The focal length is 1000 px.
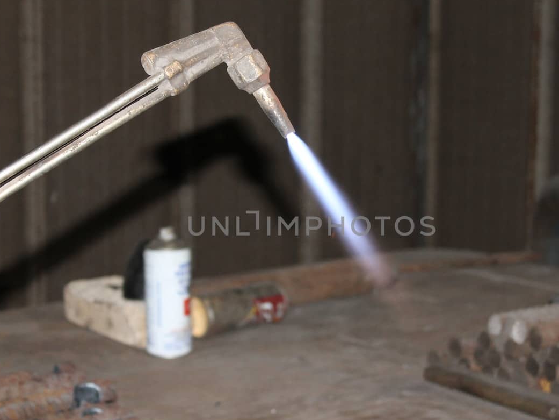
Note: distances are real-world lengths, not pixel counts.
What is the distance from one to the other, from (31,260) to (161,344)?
168cm

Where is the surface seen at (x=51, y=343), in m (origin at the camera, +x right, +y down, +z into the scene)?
(-0.82, 0.48, 3.61)

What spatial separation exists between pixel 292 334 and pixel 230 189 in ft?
6.00

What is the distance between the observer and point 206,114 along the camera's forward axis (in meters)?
5.28

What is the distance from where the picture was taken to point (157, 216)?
5.21 m

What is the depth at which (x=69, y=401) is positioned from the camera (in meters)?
2.76

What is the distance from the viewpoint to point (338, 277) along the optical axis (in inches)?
167

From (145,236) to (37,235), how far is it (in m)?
0.56

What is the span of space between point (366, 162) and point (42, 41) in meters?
2.05

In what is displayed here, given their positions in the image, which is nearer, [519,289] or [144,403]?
[144,403]

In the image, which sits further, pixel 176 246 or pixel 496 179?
pixel 496 179

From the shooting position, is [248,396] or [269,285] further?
[269,285]

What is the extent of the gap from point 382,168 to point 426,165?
1.00 feet

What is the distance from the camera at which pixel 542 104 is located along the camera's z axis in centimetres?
537

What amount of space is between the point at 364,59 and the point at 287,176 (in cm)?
83

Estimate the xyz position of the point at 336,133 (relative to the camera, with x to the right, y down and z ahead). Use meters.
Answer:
(0.33, -0.44, 5.74)

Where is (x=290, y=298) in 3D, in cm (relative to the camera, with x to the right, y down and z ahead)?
(5, 36, 404)

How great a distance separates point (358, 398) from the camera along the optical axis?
2973 mm

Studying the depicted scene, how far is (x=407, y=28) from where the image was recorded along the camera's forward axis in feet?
19.7

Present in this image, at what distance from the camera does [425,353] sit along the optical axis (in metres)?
3.46

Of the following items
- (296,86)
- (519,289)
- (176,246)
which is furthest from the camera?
(296,86)

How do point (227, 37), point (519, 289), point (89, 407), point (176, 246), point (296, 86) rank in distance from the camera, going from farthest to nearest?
point (296, 86), point (519, 289), point (176, 246), point (89, 407), point (227, 37)

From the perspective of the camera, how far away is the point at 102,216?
5.04 metres
